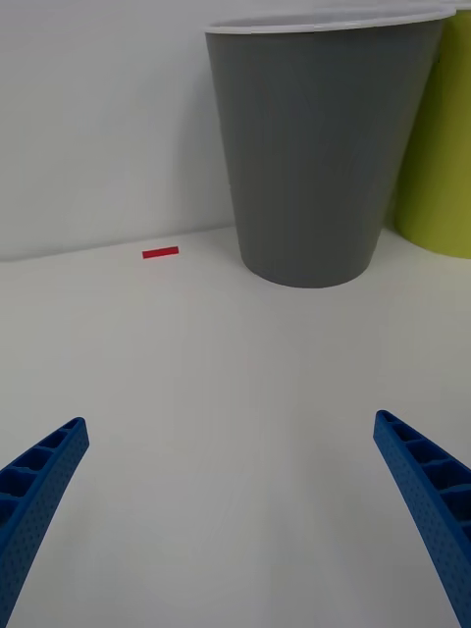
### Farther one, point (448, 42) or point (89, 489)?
It would be point (448, 42).

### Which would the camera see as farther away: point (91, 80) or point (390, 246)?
I think point (390, 246).

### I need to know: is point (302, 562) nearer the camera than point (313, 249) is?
yes

